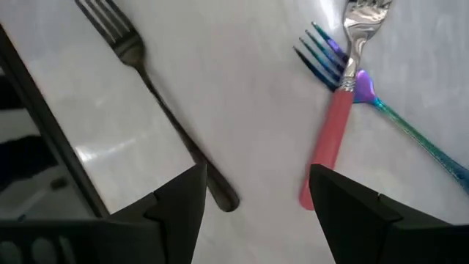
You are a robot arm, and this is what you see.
<question>If the image is turned a quarter turn counterclockwise, does the red fork near (333, 139) end up higher or lower than the blue fork near (410, 132)?</question>
<answer>Lower</answer>
<question>If this image were shown on a transparent display and viewed from its back, is the blue fork near (410, 132) to the left or right of the red fork near (333, 139)?</question>
<answer>Left</answer>
